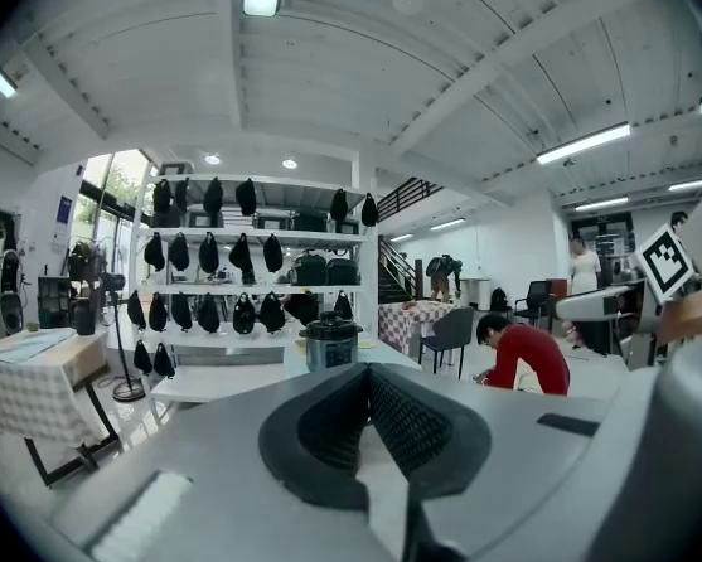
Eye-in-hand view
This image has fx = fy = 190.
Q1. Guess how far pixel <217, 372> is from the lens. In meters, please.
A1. roughly 1.56 m

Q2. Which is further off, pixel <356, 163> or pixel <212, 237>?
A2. pixel <356, 163>

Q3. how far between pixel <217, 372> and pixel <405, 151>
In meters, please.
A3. roughly 3.32 m

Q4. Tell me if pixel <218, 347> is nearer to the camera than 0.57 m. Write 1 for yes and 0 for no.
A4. 0

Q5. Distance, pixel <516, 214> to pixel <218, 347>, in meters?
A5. roughly 5.40 m

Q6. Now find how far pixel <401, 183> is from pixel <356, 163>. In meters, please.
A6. roughly 3.33 m

